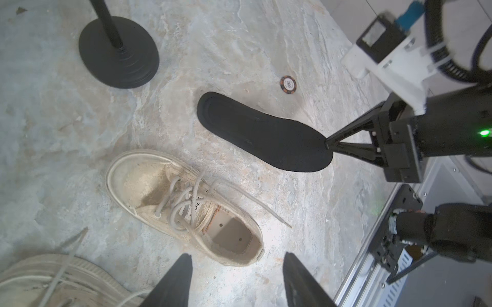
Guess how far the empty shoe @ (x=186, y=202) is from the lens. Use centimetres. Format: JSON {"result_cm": 20.4}
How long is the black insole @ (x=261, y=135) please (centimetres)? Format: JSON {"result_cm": 24.4}
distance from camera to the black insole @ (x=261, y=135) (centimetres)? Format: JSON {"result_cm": 31.9}
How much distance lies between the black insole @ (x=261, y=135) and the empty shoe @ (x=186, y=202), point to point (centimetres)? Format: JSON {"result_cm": 18.0}
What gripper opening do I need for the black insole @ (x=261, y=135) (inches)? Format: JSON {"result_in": 3.2}
